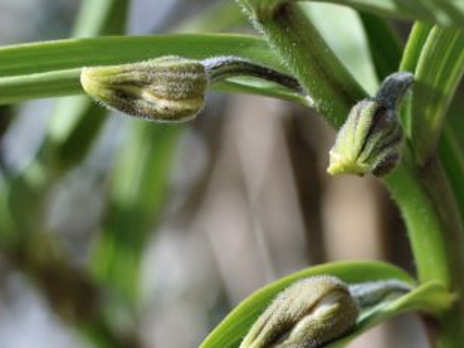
Comparing the bud sheath seen at [149, 88] and the leaf seen at [133, 205], the more distant object is the leaf.
The camera sees the spot at [297, 69] at a depth of 148 millimeters.
The photo places the spot at [142, 81] at a depth of 146 millimeters.
Straight-line distance, the leaf seen at [133, 205] to the bud sheath seen at [149, 88]: 105 millimeters.
